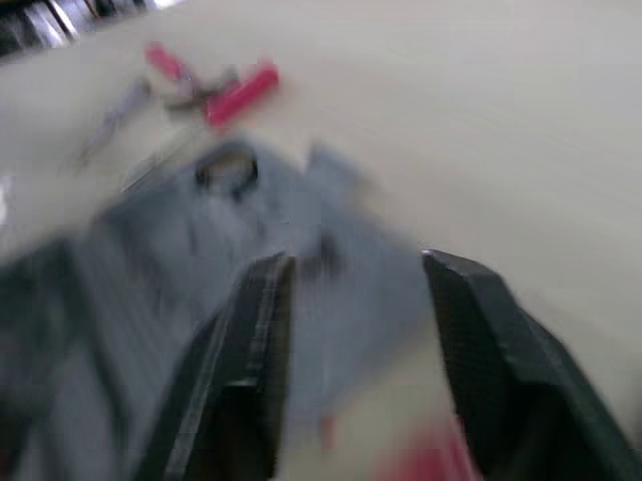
In camera coordinates, the spot at pixel [104, 297] has a depth of 21.5 centimetres.
Out of the spot at pixel [206, 82] and the spot at pixel [259, 284], the one further from the camera is the spot at pixel [206, 82].
The Euclidean distance from the spot at pixel [152, 291] to the spot at pixel [161, 100] measures 25.6 centimetres.
Checking the spot at pixel [152, 291] against the spot at pixel [161, 100], the one with less depth is the spot at pixel [152, 291].
The spot at pixel [535, 331] lies at roughly 6.5 centimetres from the camera.
Going straight from the spot at pixel [35, 319] to the spot at pixel [535, 331] covers 25.8 centimetres.
Looking through the camera, the spot at pixel [35, 319] is about 22.5 centimetres away.
The segment joining the spot at pixel [206, 82] and the spot at pixel [259, 284] has a length of 38.8 centimetres.
